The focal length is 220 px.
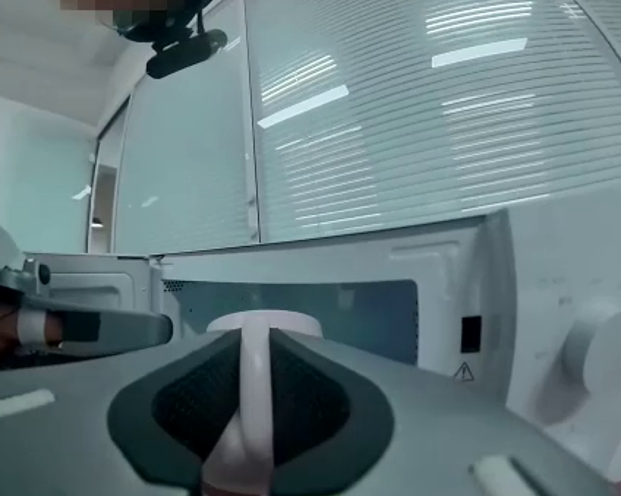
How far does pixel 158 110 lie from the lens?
0.975 m

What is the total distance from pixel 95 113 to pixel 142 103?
169.6 centimetres

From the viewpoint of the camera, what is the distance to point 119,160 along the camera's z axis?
123.3 cm

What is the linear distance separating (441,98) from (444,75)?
2.73 inches

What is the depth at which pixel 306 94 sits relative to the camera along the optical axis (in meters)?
0.563

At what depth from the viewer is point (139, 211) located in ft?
3.311

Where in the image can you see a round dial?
(596,360)

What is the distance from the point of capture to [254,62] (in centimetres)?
64.9

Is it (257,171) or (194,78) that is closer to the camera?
(257,171)

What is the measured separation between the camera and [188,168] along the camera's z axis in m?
0.811

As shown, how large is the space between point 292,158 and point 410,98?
1.114ft

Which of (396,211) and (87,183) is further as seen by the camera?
(87,183)

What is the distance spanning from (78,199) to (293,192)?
2.707 metres

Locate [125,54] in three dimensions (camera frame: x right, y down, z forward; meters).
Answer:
(-2.189, -2.426, 1.521)

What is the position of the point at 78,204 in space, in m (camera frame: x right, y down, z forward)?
(-2.530, -0.442, 1.583)

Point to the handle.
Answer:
(255,406)

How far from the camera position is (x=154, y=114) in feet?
3.270

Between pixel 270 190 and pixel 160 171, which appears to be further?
pixel 160 171

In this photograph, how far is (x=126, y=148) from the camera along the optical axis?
1.174 m
